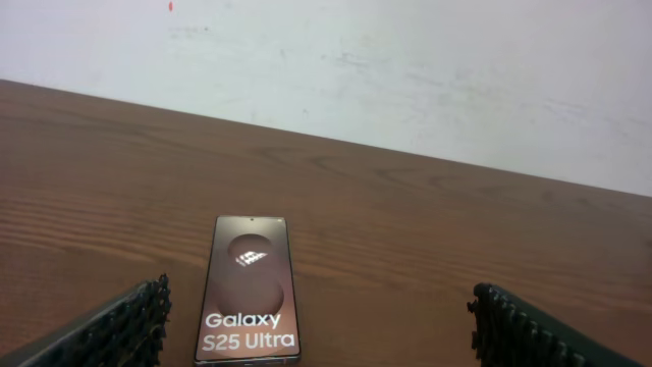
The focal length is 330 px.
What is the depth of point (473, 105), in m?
0.622
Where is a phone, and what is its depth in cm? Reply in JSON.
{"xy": [248, 334], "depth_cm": 24.8}
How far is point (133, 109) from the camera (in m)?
0.545
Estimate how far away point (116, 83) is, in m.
0.544
